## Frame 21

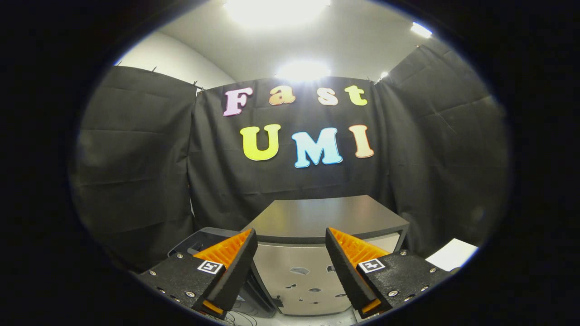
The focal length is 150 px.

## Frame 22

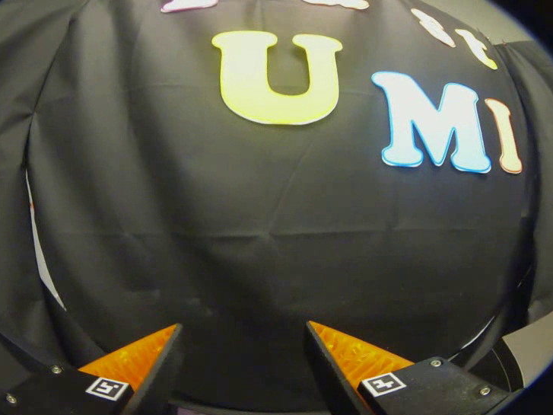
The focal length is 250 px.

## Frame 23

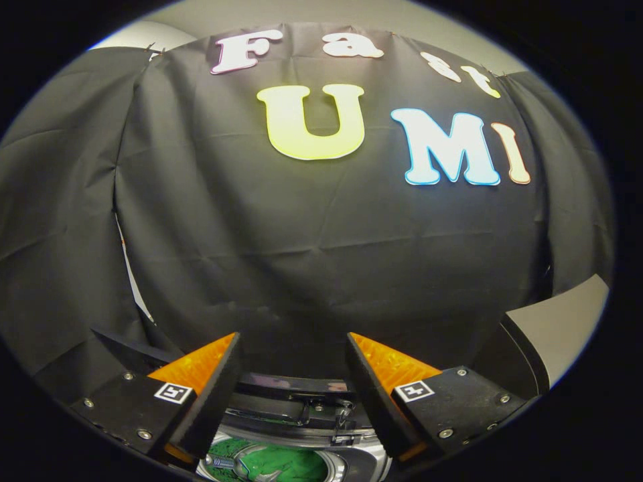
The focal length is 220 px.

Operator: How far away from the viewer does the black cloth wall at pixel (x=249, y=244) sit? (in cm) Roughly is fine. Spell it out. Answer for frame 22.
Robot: fifty-four centimetres
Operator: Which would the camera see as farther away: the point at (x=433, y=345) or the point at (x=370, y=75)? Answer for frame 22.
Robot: the point at (x=433, y=345)
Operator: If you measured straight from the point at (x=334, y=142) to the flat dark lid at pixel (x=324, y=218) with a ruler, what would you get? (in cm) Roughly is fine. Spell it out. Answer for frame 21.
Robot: eighty-one centimetres
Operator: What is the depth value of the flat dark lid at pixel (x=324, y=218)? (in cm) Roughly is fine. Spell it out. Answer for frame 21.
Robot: thirty-six centimetres
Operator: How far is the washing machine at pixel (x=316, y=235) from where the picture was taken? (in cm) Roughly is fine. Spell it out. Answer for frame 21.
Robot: twenty-seven centimetres
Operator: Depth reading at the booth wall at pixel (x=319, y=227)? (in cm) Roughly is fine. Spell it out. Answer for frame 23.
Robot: fifty-nine centimetres
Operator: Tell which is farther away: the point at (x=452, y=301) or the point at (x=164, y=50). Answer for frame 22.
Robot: the point at (x=452, y=301)
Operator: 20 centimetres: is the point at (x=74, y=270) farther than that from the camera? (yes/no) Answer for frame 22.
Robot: yes
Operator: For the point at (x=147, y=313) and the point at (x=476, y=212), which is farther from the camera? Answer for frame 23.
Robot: the point at (x=476, y=212)
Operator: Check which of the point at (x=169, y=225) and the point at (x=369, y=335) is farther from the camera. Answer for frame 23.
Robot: the point at (x=369, y=335)
